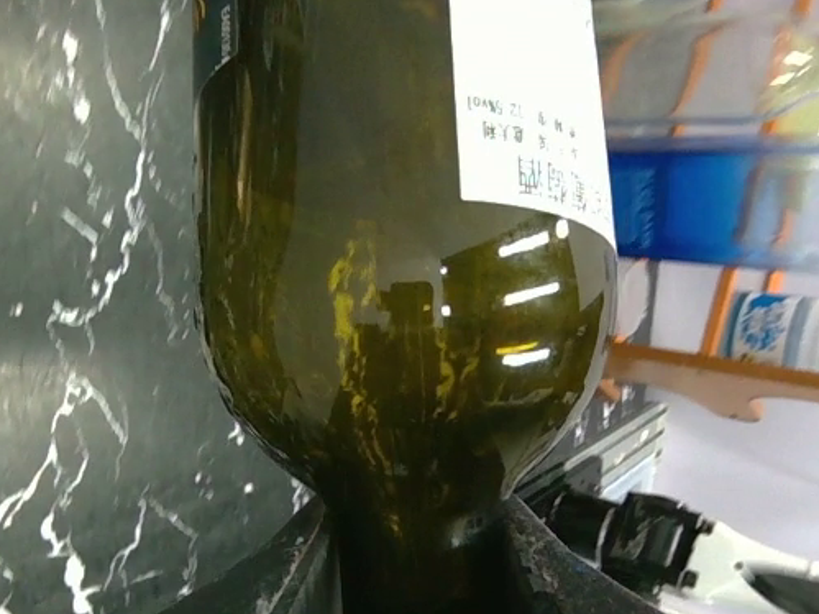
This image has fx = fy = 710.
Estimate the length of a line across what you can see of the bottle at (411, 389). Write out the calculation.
Actual size ≈ 6.0 cm
Edges: (224, 394), (593, 386)
Apparent size = √((593 − 224)² + (394 − 386)²) = 369 px
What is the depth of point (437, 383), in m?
0.102
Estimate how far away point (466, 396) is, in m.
0.103
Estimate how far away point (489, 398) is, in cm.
10.5
